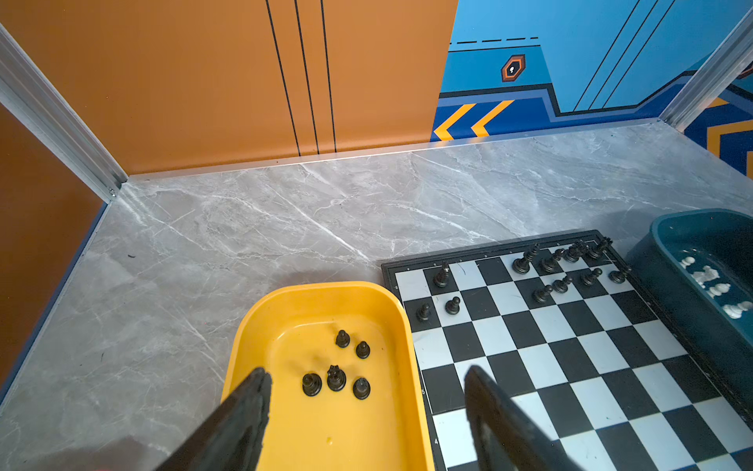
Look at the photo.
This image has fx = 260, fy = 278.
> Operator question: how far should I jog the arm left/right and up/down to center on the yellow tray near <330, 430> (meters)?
0.033 meters left / 0.185 meters down
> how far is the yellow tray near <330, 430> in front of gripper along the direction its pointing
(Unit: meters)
0.085 meters
